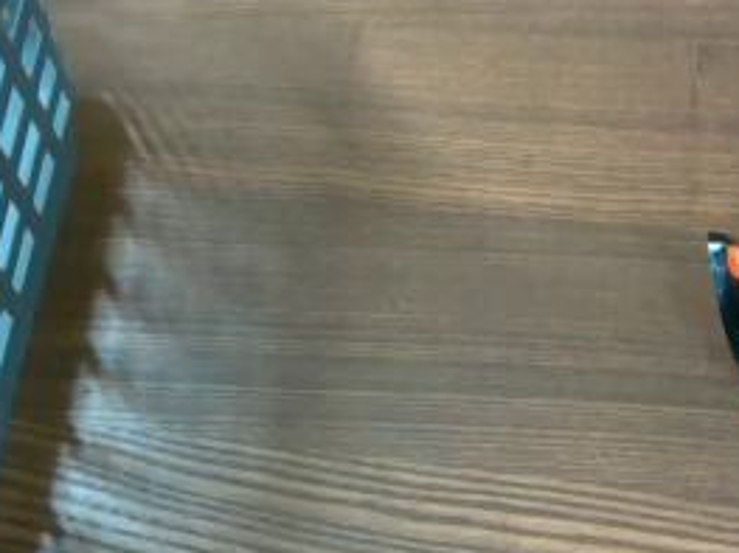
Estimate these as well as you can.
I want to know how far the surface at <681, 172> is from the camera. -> about 0.424 meters
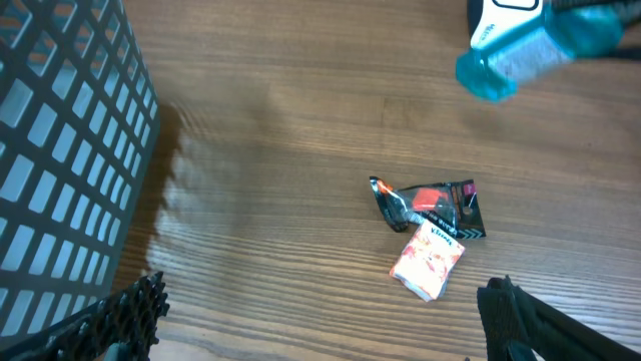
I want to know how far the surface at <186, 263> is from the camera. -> about 0.359 meters
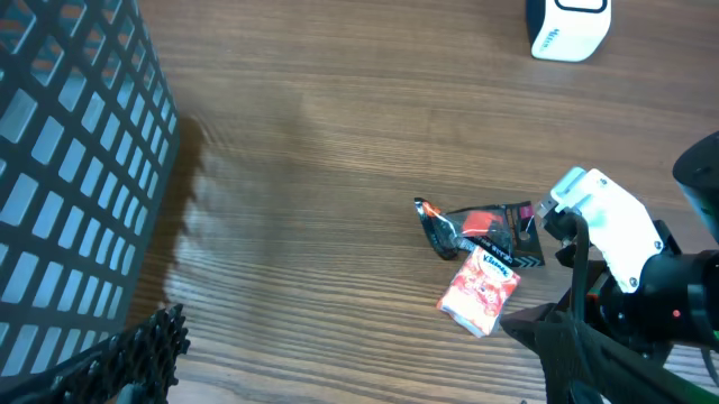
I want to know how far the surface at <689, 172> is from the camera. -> about 0.173 meters
